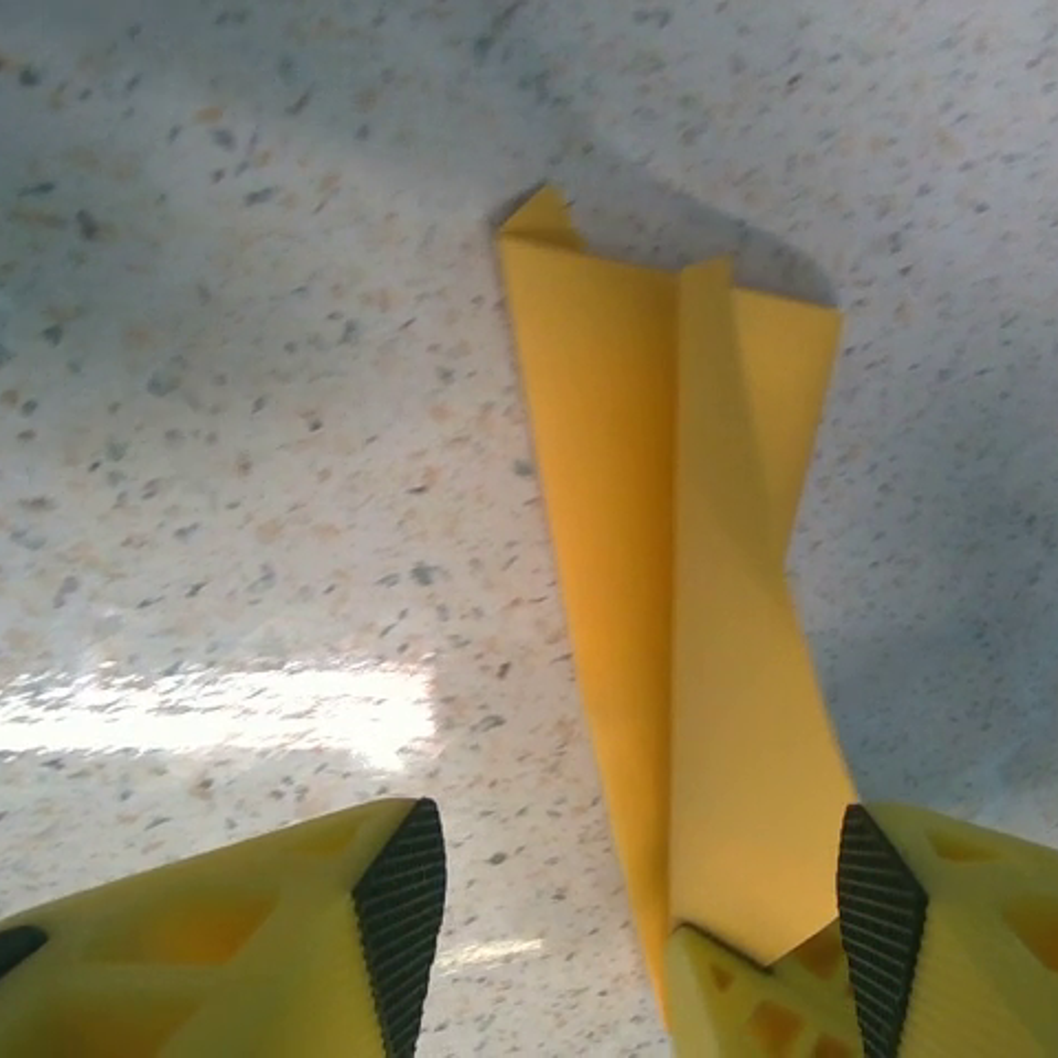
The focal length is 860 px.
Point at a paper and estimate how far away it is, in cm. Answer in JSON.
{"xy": [675, 386], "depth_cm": 16.8}
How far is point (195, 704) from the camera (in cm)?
14.1
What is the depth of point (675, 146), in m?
0.15
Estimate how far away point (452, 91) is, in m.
0.13
